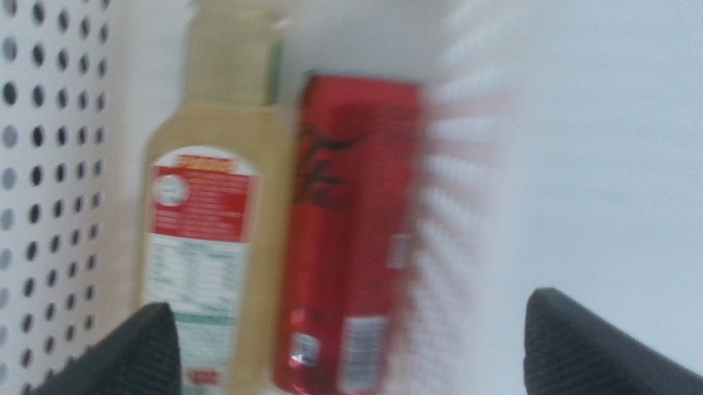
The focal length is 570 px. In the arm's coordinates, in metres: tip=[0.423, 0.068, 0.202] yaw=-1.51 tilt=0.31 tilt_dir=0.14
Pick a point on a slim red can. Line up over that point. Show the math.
Slim red can: at (352, 233)
Going straight down, the gripper lands at: (359, 250)
Error right in the image ≈ -0.003 m
Error up in the image ≈ 0.007 m
Image right, in the arm's axes = (cos(yaw), sin(yaw)) = (cos(-1.51), sin(-1.51)) = (0.061, -0.998)
Image up, in the arm's axes = (-sin(yaw), cos(yaw)) = (0.998, 0.061)
Move = error right * image right + error up * image up = -0.003 * (0.061, -0.998) + 0.007 * (0.998, 0.061) = (0.007, 0.003) m
New position = tip + move = (0.423, 0.068) + (0.007, 0.003) = (0.430, 0.071) m
Distance to move = sqrt(0.007^2 + 0.003^2) = 0.008 m
Already lined up (within 0.02 m)? 0.008 < 0.02, so yes
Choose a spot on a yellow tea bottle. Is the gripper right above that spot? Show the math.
Yellow tea bottle: at (207, 207)
Going straight down, the gripper lands at: (359, 250)
Error right in the image ≈ -0.058 m
Error up in the image ≈ 0.023 m
Image right, in the arm's axes = (cos(yaw), sin(yaw)) = (cos(-1.51), sin(-1.51)) = (0.061, -0.998)
Image up, in the arm's axes = (-sin(yaw), cos(yaw)) = (0.998, 0.061)
Move = error right * image right + error up * image up = -0.058 * (0.061, -0.998) + 0.023 * (0.998, 0.061) = (0.019, 0.059) m
New position = tip + move = (0.423, 0.068) + (0.019, 0.059) = (0.442, 0.127) m
Distance to move = sqrt(0.019^2 + 0.059^2) = 0.062 m
Lined up (within 0.02 m)? 0.062 >= 0.02, so no
